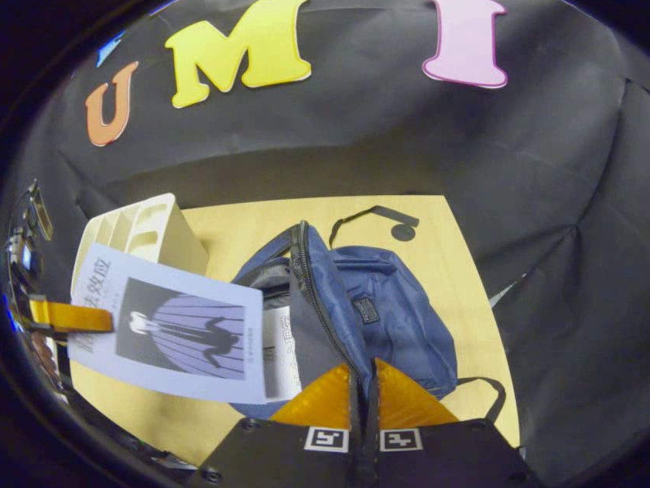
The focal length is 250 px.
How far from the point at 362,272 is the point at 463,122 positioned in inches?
16.57

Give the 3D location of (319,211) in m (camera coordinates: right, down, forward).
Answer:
(-0.016, -0.098, 0.656)

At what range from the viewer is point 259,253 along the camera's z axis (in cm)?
56.1

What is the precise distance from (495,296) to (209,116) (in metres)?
1.211

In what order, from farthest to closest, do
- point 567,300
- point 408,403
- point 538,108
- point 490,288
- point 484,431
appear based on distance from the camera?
point 490,288
point 567,300
point 538,108
point 408,403
point 484,431

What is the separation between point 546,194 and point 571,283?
334mm

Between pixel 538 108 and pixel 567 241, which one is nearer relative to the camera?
pixel 538 108

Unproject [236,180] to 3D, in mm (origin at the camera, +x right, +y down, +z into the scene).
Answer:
(-241, -196, 643)

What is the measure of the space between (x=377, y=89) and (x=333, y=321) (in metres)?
0.488

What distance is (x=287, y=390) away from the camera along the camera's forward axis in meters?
0.327

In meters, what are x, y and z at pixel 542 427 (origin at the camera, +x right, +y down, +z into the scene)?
(0.816, 0.791, 0.438)

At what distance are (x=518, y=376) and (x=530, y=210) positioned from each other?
77.3 centimetres

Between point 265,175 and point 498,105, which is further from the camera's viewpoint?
point 265,175

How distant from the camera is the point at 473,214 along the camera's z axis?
0.628 meters

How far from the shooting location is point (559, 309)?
21.04 inches

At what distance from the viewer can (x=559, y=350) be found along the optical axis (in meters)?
0.503

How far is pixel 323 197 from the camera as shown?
0.691m

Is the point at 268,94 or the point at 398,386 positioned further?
the point at 268,94

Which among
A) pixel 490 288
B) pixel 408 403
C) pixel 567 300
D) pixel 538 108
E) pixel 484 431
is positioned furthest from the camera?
pixel 490 288

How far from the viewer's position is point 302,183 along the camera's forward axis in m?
0.647

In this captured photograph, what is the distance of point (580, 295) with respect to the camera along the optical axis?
45.2cm

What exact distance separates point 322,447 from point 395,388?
0.180ft

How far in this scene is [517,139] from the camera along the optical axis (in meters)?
0.412
